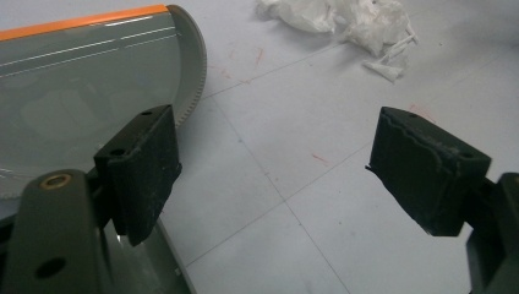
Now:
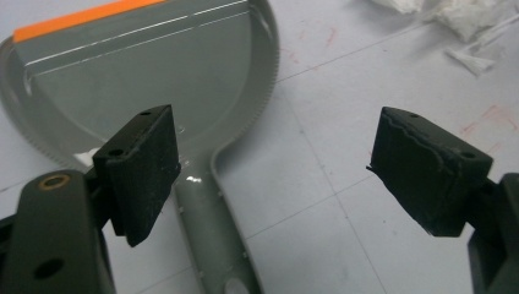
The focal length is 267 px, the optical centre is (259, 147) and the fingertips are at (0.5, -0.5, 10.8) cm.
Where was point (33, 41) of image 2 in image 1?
out of view
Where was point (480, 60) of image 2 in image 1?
[392, 68]
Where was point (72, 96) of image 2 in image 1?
out of view
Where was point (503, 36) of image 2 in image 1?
[404, 50]
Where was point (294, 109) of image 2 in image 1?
[230, 120]
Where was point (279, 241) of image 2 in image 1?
[228, 263]
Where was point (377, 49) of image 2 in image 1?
[304, 64]
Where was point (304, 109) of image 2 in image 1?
[240, 119]
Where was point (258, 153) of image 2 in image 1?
[195, 166]
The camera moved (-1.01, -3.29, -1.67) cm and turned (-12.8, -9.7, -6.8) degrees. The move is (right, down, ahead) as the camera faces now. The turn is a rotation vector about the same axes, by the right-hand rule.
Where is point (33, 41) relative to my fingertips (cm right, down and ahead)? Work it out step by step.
In image 1: out of view, so can't triangulate
Depth ≈ 18.7 cm
Right of the camera ≈ -16.0 cm
Down from the camera ≈ -7.5 cm
Offset = (right, down, depth) − fingertips = (-16.0, -7.5, 18.7) − (0.5, -0.5, 10.8) = (-16.5, -7.0, 7.9) cm
Between the fingers? no
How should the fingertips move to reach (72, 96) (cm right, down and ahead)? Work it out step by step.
In image 1: out of view, so can't triangulate
Depth ≈ 18.4 cm
Right of the camera = (x − centre x) × depth / focal length = (72 − 259) × 18.4 / 267 = -12.9 cm
Down from the camera = (y − centre y) × depth / focal length = (96 − 147) × 18.4 / 267 = -3.5 cm
Offset = (right, down, depth) − fingertips = (-12.9, -3.5, 18.4) − (0.5, -0.5, 10.8) = (-13.4, -3.0, 7.6) cm
Between the fingers? no
